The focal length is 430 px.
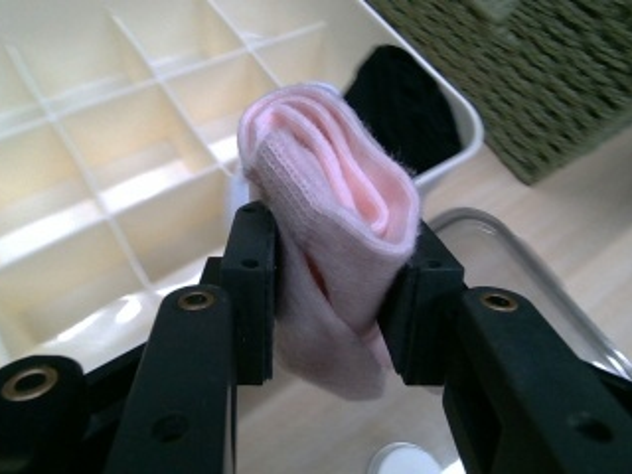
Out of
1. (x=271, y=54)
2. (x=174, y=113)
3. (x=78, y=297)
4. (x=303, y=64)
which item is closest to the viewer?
(x=78, y=297)

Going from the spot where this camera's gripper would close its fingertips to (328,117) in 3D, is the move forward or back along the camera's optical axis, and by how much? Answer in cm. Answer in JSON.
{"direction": "back", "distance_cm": 2.0}

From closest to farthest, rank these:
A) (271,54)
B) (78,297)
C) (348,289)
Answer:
(348,289) → (78,297) → (271,54)

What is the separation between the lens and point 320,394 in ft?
0.71

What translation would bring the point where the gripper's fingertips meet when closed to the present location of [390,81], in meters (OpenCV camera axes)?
(0.032, -0.077, 0.098)

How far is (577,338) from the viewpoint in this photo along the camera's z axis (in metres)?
0.26

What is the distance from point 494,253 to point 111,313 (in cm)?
22.7

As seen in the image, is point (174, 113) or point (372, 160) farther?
point (174, 113)

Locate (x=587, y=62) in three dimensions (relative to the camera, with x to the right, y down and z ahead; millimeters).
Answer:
(150, -97, 243)

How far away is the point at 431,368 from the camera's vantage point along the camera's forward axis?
0.09 meters

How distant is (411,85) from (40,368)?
0.650 feet

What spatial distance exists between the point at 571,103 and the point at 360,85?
135 millimetres

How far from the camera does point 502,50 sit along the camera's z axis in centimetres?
28.0

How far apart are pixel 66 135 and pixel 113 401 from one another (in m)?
0.18

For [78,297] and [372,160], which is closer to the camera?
[372,160]

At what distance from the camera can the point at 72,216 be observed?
0.750 ft

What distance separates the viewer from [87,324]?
0.672 ft

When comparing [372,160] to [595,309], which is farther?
[595,309]

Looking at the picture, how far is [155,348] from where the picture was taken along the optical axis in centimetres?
6.0

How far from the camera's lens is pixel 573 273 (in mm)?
282

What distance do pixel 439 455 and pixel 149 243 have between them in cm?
18.0

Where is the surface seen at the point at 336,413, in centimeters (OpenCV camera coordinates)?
(1.0, 8.8, 21.3)

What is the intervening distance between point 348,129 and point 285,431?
163 mm

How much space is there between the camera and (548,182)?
31.5cm

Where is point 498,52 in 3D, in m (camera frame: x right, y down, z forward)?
(0.118, -0.120, 0.283)

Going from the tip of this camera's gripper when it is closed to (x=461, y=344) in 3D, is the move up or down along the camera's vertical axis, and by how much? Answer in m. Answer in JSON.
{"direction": "down", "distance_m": 0.017}

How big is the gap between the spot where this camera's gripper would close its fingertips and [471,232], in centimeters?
19.3
